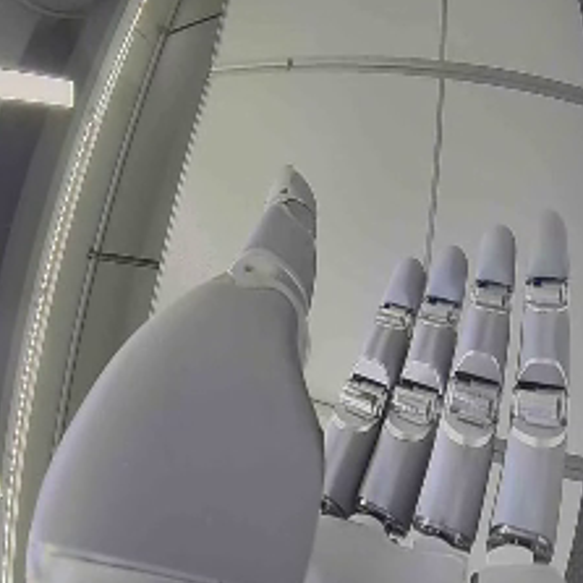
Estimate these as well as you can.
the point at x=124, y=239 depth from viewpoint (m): 1.65
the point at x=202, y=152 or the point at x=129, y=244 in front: point at x=202, y=152
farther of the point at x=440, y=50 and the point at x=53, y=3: point at x=53, y=3
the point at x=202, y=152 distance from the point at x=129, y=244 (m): 0.69
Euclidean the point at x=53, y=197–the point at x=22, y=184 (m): 0.22
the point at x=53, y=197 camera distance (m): 1.45
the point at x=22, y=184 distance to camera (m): 1.44
